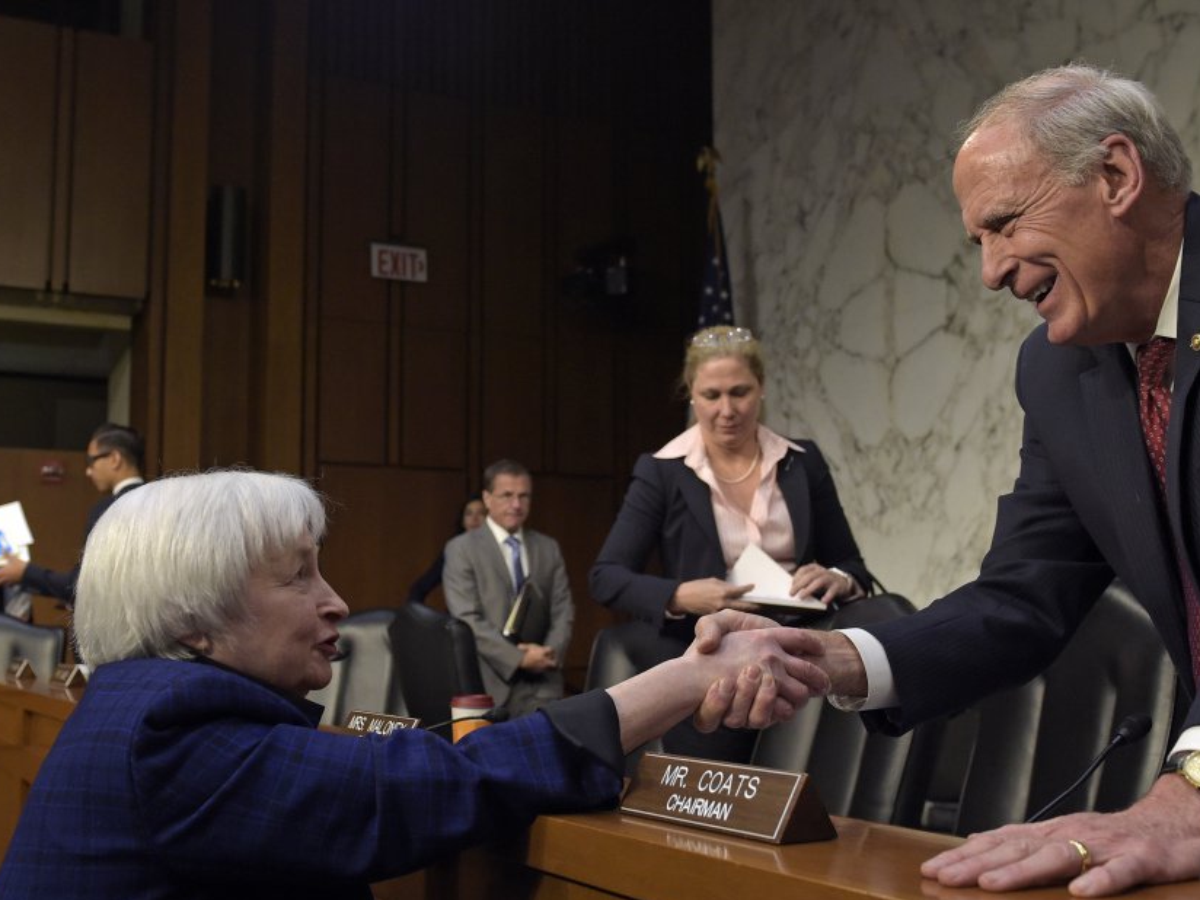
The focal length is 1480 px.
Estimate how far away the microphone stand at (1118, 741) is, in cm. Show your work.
Opposite edges: (1027, 822), (1149, 715)
Physical span: about 16.7 cm
Apparent span = sqrt((1149 - 1027)^2 + (822 - 715)^2) = 162 px
Depth = focal length * physical span / apparent span = 1480 * 16.7 / 162 = 152.6 cm
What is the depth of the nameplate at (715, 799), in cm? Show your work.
Opposite edges: (621, 800), (836, 833)
Physical span: about 22.2 cm
Apparent span = sqrt((836 - 621)^2 + (833 - 800)^2) = 218 px
Depth = focal length * physical span / apparent span = 1480 * 22.2 / 218 = 150.7 cm
